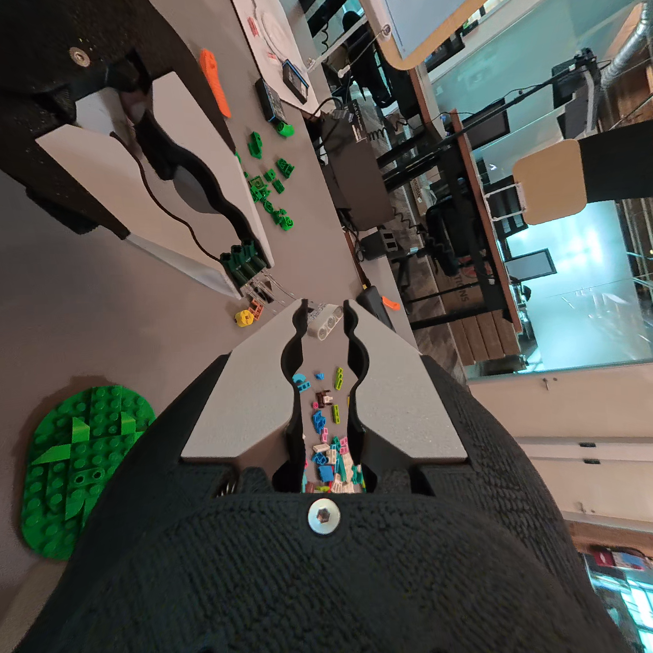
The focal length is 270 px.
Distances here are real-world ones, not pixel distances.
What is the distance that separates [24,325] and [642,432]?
500.2cm

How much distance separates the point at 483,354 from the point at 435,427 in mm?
4290

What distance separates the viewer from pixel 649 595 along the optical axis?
346.0 centimetres

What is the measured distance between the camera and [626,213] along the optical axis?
275.6cm

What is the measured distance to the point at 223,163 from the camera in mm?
146

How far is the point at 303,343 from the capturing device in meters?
0.358

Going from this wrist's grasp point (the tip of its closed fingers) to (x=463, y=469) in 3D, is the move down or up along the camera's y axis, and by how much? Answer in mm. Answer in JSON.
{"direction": "down", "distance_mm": 46}

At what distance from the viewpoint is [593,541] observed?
2468mm

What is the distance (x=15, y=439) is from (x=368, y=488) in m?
0.356

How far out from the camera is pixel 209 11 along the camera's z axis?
0.360 metres

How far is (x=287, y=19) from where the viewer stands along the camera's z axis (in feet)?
1.752

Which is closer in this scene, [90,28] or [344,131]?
[90,28]

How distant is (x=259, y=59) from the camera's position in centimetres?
41.8

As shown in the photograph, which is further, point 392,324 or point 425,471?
point 392,324

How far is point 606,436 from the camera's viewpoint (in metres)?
3.343

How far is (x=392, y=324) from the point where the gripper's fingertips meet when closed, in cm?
47.7

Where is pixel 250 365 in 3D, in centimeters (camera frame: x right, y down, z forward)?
(-2.5, 1.3, 9.1)

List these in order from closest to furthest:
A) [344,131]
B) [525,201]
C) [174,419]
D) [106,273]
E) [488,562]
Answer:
1. [488,562]
2. [174,419]
3. [106,273]
4. [344,131]
5. [525,201]

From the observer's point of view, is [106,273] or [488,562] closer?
[488,562]

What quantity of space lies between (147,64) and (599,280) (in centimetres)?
416.8

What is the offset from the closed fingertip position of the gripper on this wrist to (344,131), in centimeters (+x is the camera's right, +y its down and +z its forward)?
(3.8, -39.7, 42.5)

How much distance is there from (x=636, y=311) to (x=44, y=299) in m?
4.405

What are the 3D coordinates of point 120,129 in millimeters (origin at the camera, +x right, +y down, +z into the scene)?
(-105, -100, 139)

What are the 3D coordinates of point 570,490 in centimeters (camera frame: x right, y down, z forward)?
(331.8, 223.6, 372.5)

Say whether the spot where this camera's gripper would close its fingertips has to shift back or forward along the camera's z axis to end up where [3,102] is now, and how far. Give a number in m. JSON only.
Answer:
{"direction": "back", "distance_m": 0.057}

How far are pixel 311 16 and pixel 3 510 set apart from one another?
2706 mm

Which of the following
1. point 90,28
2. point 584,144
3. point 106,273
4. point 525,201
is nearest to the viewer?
point 90,28
